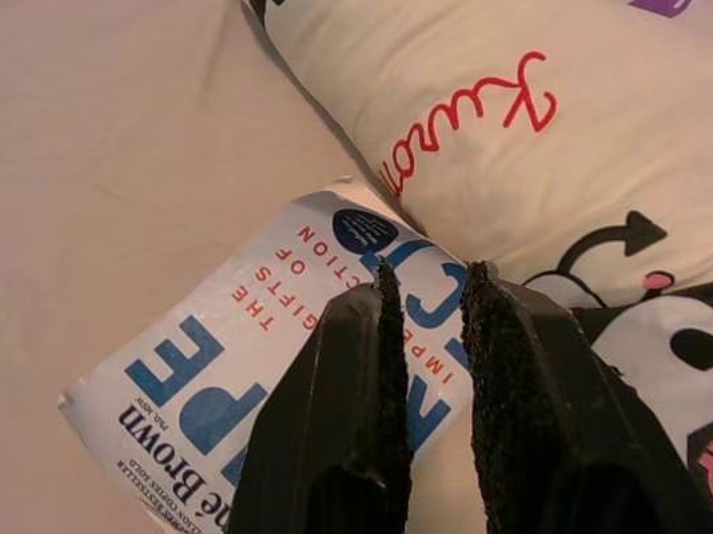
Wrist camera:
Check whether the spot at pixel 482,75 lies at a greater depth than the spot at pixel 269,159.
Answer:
no
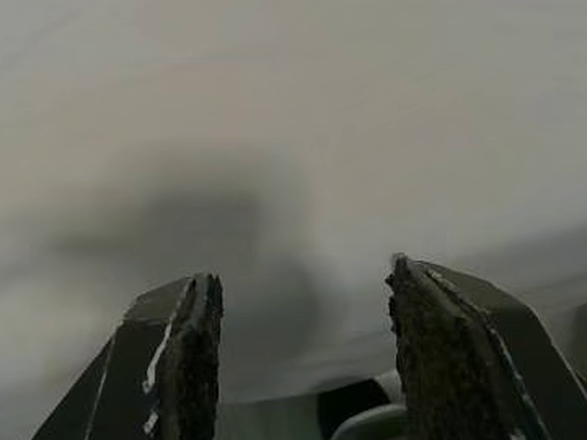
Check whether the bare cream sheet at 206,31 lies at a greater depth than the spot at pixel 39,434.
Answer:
yes
